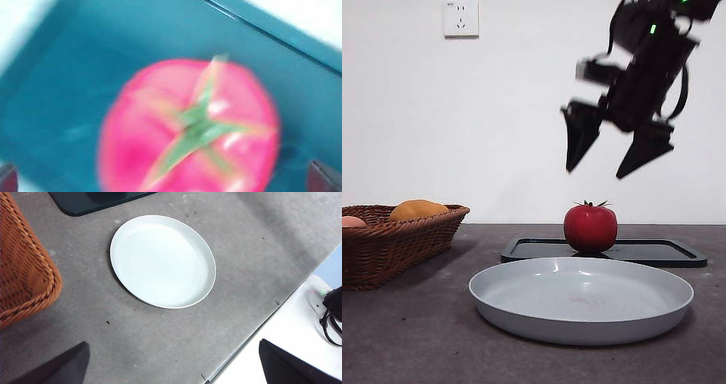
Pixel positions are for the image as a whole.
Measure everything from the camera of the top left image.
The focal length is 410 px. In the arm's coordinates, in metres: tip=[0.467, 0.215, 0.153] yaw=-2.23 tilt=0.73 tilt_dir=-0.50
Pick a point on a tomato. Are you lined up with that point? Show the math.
Tomato: pixel (188, 148)
Going straight down, the gripper lands at: (179, 188)
Offset right in the picture: about 0.004 m
Offset up in the picture: about 0.016 m
Picture right, in the arm's axes = (cos(yaw), sin(yaw)) = (cos(-2.23), sin(-2.23)) = (-0.612, -0.790)
Picture up, in the arm's axes = (-sin(yaw), cos(yaw)) = (0.790, -0.612)
Move = offset right * picture right + offset up * picture up = 0.004 * (-0.612, -0.790) + 0.016 * (0.790, -0.612) = (0.010, -0.013) m
Goal = tip + move = (0.467, 0.215) + (0.010, -0.013) = (0.477, 0.202) m
Length of the move = sqrt(0.010^2 + (-0.013)^2) = 0.016 m
Lined up (within 0.02 m)? 0.016 < 0.02, so yes
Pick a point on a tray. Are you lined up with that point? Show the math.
Tray: pixel (45, 87)
Going straight down, the gripper lands at: (179, 188)
Offset right in the picture: about -0.087 m
Offset up in the picture: about 0.064 m
Picture right, in the arm's axes = (cos(yaw), sin(yaw)) = (cos(-2.23), sin(-2.23)) = (-0.612, -0.790)
Picture up, in the arm's axes = (-sin(yaw), cos(yaw)) = (0.790, -0.612)
Move = offset right * picture right + offset up * picture up = -0.087 * (-0.612, -0.790) + 0.064 * (0.790, -0.612) = (0.104, 0.030) m
Goal = tip + move = (0.467, 0.215) + (0.104, 0.030) = (0.571, 0.245) m
Length of the move = sqrt(0.104^2 + 0.030^2) = 0.108 m
Lined up (within 0.02 m)? 0.108 >= 0.02, so no
